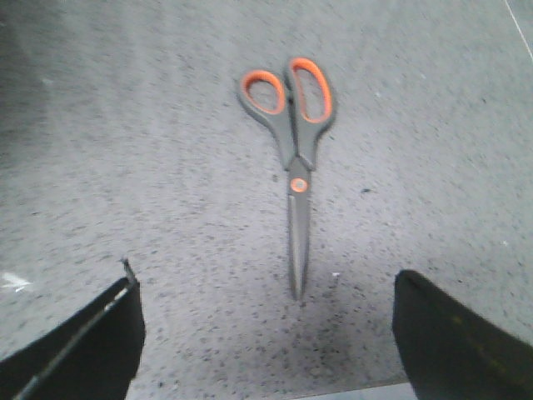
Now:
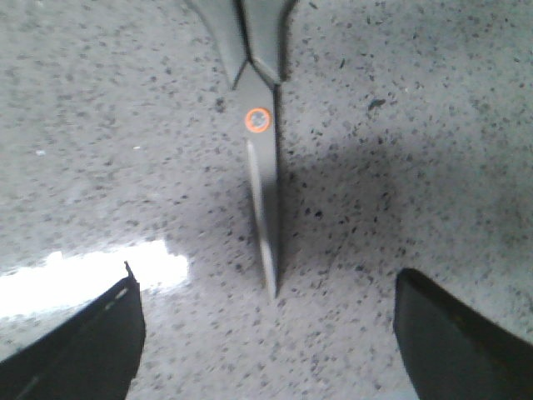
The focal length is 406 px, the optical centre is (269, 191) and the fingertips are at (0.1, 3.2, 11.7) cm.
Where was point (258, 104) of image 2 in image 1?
[300, 177]
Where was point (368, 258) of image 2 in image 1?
[361, 281]
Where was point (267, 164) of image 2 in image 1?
[302, 210]
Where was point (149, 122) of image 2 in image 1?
[231, 181]
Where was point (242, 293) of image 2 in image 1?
[277, 294]
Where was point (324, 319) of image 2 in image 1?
[331, 320]
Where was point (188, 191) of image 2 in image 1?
[249, 223]
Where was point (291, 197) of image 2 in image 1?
[312, 236]
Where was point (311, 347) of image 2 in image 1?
[322, 340]
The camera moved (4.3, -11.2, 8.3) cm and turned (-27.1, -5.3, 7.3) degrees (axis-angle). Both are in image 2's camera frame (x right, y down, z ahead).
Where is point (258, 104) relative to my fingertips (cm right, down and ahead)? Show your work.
In image 1: (300, 177)
Lens distortion: small
Without the rotation = (300, 177) rotated by (27.1, 5.3, -7.3) degrees = (330, -43)
Disparity in y = -43 − 104 = -147 px
Pixels from centre = -43 − 191 = -234 px
Depth = (focal length × move down − pixels from centre × move ahead) / disparity = (406 × (-11.2) − (-234) × 8.3) / (-147) = (-4547.2 − (-1942.2)) / (-147) = -2605 / (-147) = 17.7 cm
Right of the camera = (x − centre x) × depth / focal length = (258 − 269) × 17.7 / 406 = -0.5 cm
Down from the camera = (y − centre y) × depth / focal length = (104 − 191) × 17.7 / 406 = -3.8 cm
Offset = (right, down, depth) − fingertips = (-0.5, -3.8, 17.7) − (0.1, 3.2, 11.7) = (-0.6, -7.0, 6.0) cm
Between the fingers? no
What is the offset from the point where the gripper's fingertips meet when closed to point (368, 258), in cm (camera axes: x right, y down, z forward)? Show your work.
In image 1: (361, 281)
Lens distortion: small
Without the rotation = (361, 281) rotated by (27.1, 5.3, -7.3) degrees = (402, 70)
Disparity in y = 70 − 258 = -188 px
Pixels from centre = 70 − 191 = -121 px
Depth = (focal length × move down − pixels from centre × move ahead) / disparity = (406 × (-11.2) − (-121) × 8.3) / (-188) = (-4547.2 − (-1004.3)) / (-188) = -3542.9 / (-188) = 18.8 cm
Right of the camera = (x − centre x) × depth / focal length = (368 − 269) × 18.8 / 406 = 4.6 cm
Down from the camera = (y − centre y) × depth / focal length = (258 − 191) × 18.8 / 406 = 3.1 cm
Offset = (right, down, depth) − fingertips = (4.6, 3.1, 18.8) − (0.1, 3.2, 11.7) = (4.5, -0.1, 7.1) cm
Between the fingers? no
